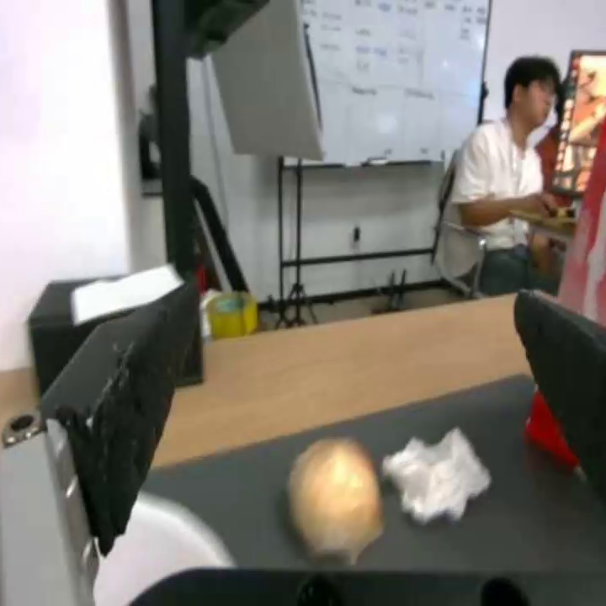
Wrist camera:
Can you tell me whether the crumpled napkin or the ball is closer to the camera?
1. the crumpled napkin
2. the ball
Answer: 2. the ball
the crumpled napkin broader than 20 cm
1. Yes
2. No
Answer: 2. No
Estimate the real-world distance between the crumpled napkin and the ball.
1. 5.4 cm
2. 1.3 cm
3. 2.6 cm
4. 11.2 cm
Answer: 4. 11.2 cm
